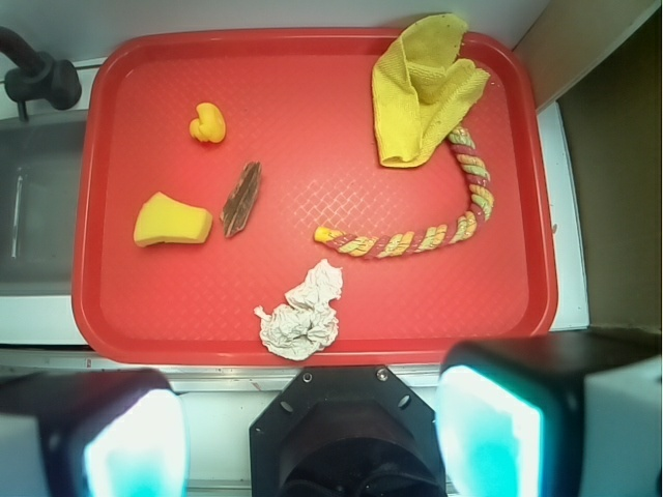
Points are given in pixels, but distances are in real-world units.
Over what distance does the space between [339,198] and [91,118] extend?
0.233 metres

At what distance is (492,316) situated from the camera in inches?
11.14

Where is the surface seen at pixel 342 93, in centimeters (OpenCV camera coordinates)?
(2.5, -14.5, 30.7)

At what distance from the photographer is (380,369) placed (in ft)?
0.865

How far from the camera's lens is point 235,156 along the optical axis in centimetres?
29.9

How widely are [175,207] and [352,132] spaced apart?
164mm

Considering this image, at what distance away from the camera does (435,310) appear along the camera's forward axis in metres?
0.283

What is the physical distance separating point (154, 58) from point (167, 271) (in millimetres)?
204

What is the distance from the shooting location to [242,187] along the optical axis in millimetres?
279

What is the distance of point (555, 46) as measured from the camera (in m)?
0.262

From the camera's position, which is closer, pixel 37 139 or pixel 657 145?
pixel 657 145

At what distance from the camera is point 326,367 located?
0.267 metres

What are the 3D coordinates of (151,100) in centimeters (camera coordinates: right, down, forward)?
(-15.2, -14.2, 30.8)

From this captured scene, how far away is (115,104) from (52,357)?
24.0 centimetres

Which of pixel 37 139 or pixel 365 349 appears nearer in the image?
pixel 365 349

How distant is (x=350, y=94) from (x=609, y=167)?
23.1 centimetres

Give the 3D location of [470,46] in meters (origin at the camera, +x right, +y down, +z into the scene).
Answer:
(0.145, -0.193, 0.303)

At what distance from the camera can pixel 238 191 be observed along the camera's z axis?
280 millimetres

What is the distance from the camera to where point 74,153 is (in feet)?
1.019

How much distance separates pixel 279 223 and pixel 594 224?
0.280m
